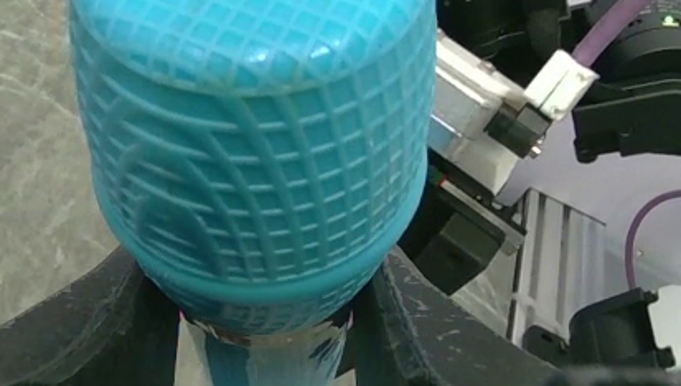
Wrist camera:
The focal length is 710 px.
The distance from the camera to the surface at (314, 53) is 0.06 meters.
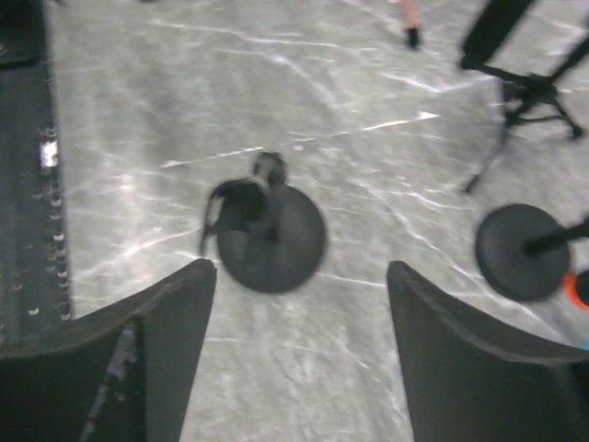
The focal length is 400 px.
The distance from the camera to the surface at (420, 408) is 0.10 meters.
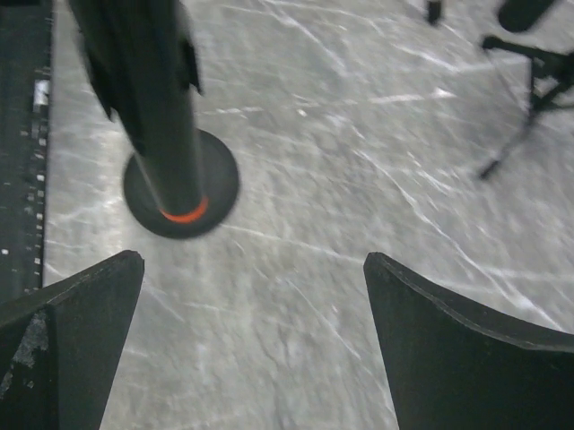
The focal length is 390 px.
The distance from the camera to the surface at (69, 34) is 0.41 meters.
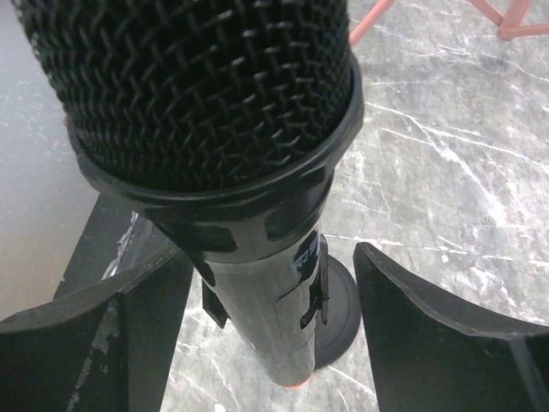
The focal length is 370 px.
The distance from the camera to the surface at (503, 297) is 0.33 meters.
